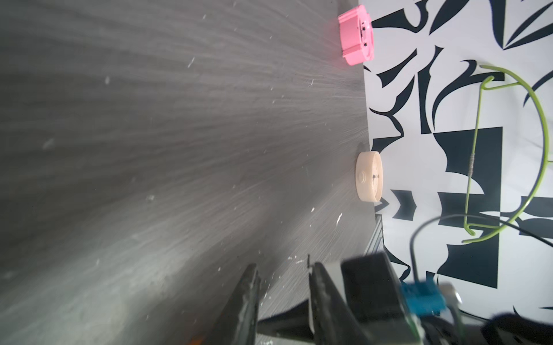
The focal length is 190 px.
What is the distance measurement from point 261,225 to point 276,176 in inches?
2.24

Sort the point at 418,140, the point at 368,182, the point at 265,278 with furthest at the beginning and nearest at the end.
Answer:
the point at 418,140 > the point at 368,182 > the point at 265,278

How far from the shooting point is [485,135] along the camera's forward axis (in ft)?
1.57

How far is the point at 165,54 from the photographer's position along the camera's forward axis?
0.14m

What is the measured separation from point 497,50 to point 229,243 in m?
0.68

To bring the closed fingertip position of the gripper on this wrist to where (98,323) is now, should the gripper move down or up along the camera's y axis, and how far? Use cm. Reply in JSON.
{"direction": "down", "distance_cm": 3.2}

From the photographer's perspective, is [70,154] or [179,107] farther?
[179,107]

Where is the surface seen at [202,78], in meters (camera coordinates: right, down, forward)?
(-0.066, -0.068, 0.160)

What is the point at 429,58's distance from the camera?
50.9cm

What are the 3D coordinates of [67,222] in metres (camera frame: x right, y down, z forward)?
(-0.110, 0.028, 0.099)

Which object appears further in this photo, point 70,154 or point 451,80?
point 451,80

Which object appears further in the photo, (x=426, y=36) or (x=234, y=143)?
(x=426, y=36)

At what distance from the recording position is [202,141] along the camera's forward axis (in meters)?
0.16

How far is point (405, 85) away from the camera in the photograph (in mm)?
552

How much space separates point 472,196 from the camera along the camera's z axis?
0.52m

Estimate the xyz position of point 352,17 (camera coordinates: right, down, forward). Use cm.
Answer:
(14.3, -28.4, 39.4)

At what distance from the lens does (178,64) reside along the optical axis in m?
0.14

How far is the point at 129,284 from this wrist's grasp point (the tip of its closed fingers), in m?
0.10

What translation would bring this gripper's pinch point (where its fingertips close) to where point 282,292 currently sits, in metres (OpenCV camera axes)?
(0.000, 0.096, 0.144)

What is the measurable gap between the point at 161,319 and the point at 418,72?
69.3 centimetres

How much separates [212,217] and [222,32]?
0.16 meters

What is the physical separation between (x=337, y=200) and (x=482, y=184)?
42.3 centimetres

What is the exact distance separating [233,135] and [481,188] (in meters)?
0.65

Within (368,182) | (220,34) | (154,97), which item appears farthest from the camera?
(368,182)

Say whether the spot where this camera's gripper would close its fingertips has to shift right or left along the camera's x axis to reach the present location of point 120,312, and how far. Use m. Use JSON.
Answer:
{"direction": "left", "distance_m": 0.097}

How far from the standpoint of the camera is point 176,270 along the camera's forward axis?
0.462ft

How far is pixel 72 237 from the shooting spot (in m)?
0.10
